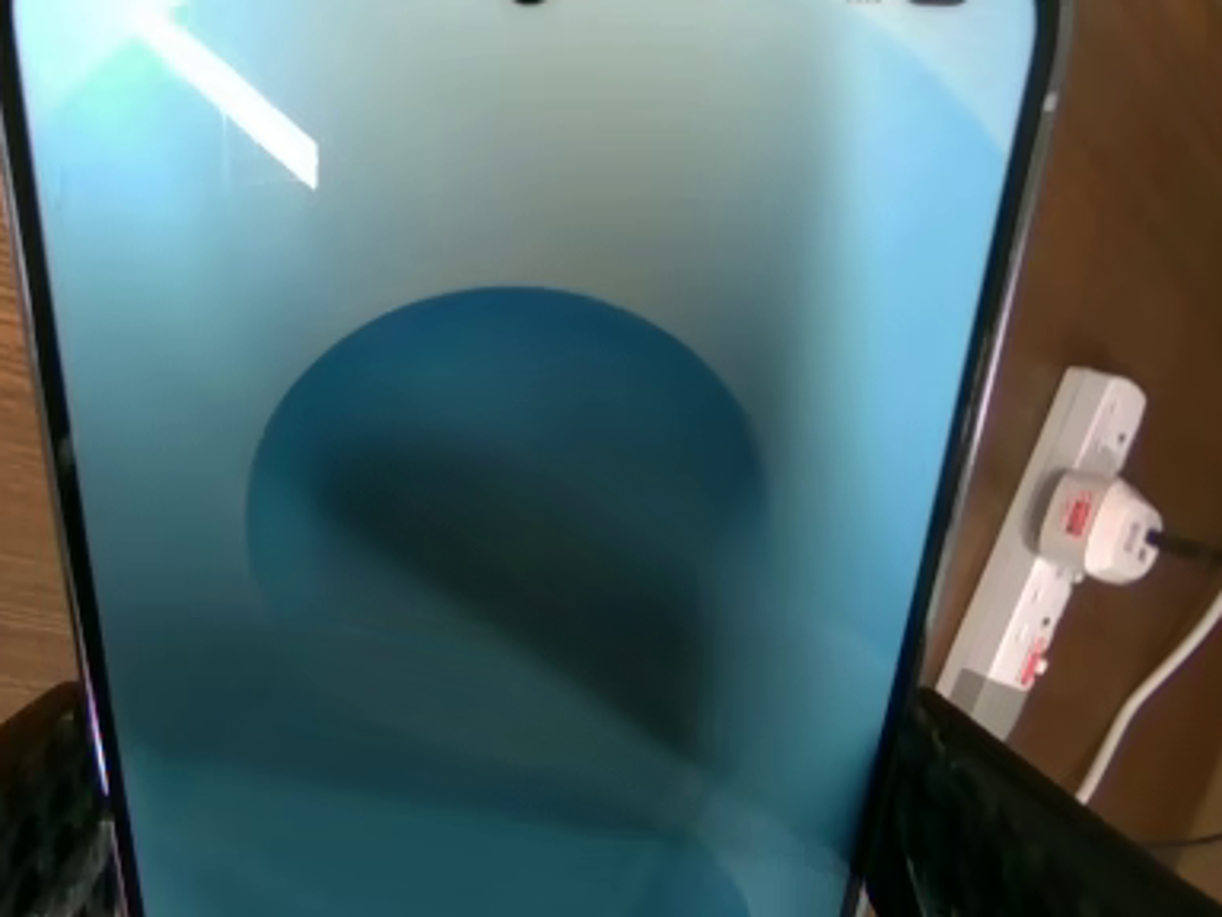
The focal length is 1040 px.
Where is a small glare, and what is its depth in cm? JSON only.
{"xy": [198, 68], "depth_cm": 6.8}
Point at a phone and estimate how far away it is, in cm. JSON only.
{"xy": [517, 167], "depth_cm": 7.0}
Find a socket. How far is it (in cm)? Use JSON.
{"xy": [997, 657], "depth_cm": 53.4}
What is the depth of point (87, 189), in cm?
7.1
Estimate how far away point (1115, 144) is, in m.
0.53
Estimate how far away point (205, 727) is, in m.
0.09
